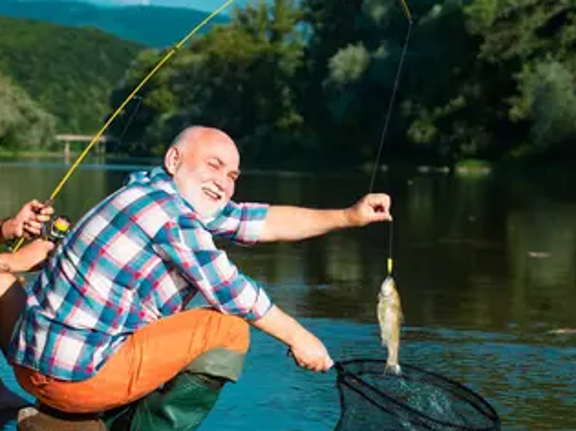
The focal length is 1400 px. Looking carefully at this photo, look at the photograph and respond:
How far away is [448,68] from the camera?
216 feet

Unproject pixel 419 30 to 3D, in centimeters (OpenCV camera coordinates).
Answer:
(623, -878, 6662)

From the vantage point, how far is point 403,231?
2112 centimetres

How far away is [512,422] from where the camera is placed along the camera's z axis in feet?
22.3

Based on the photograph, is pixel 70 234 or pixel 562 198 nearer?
pixel 70 234

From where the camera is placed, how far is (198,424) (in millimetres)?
6055

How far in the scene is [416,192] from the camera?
123 feet

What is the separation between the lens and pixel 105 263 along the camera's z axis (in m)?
5.48

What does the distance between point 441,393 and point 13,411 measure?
2051 millimetres

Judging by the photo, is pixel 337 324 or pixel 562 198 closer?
pixel 337 324

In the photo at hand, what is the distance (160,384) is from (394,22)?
65922 mm

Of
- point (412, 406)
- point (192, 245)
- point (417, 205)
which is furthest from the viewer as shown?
point (417, 205)

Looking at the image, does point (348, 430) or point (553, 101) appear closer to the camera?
point (348, 430)

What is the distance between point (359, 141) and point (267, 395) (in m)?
73.0

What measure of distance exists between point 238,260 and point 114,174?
42.3 m

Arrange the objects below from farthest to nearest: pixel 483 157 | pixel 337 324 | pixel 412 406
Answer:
pixel 483 157 → pixel 337 324 → pixel 412 406

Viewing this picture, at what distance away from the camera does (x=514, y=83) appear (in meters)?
64.2

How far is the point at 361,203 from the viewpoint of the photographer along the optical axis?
244 inches

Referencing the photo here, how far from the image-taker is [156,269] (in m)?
5.59

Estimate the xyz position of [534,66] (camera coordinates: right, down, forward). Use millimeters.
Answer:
(10487, -6333, 59945)

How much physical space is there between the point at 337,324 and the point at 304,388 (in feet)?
8.77

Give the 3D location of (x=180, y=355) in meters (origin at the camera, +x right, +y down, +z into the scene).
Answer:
(-0.44, 0.57, 5.67)

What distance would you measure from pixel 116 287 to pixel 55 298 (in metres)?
0.25
